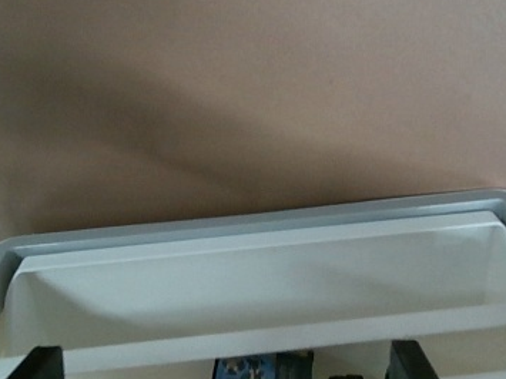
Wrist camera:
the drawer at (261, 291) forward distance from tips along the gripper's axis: 12.3 cm
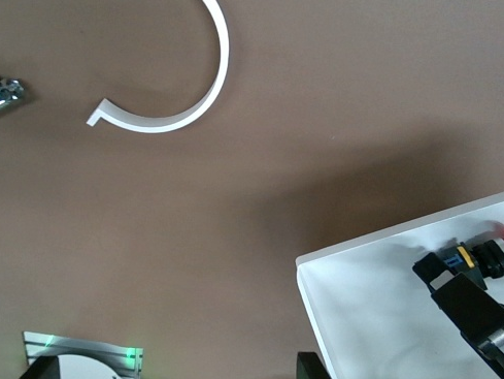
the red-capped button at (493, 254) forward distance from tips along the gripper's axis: 18.7 cm
